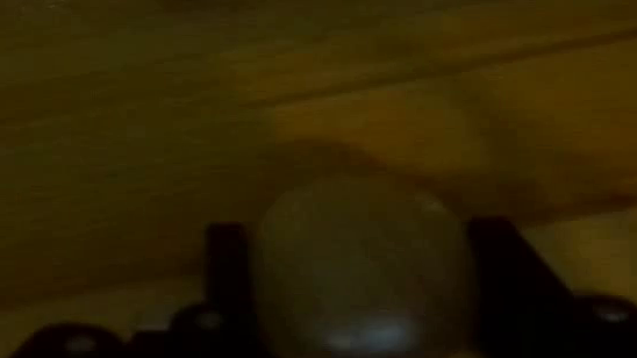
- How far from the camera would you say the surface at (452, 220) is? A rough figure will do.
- 17 cm.
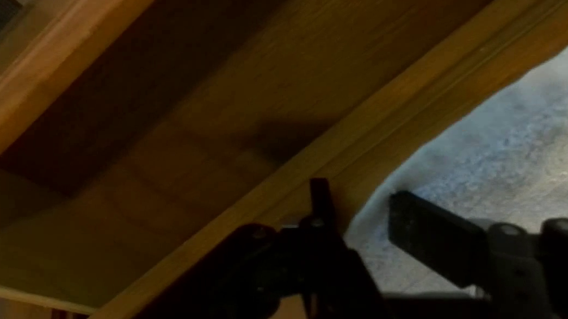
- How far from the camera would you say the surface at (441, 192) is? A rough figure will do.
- 17 cm.
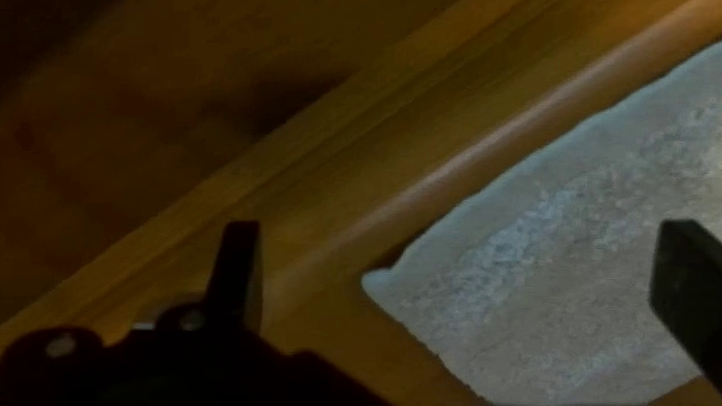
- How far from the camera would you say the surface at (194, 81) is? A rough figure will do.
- 44 cm.
